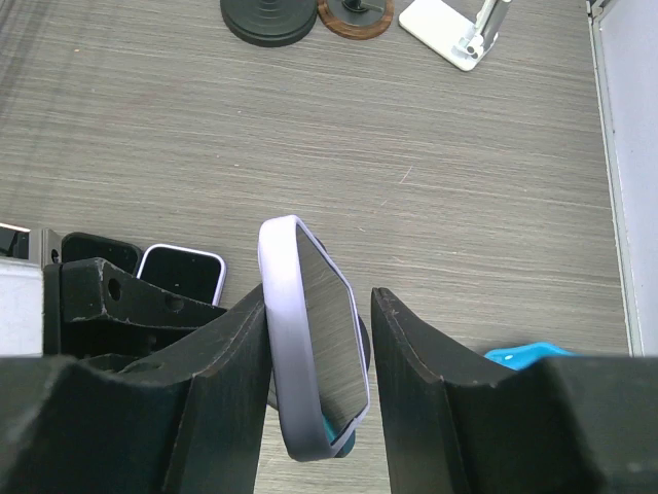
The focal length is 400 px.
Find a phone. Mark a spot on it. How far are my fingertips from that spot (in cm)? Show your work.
Where the fingertips would meet: pixel (323, 295), depth ≈ 14.9 cm
Phone: pixel (190, 273), depth ≈ 36.2 cm
Ahead = object depth - fingertip depth = 36.2 - 14.9 = 21.3 cm
Right of the fingertips ≈ -12.3 cm
Down from the fingertips ≈ 0.6 cm
Distance = sqrt(ahead^2 + right^2 + down^2) = sqrt(21.3^2 + (-12.3)^2 + 0.6^2) = 24.6 cm
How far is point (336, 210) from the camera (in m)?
0.41
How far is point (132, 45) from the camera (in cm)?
43.9
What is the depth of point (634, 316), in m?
0.41
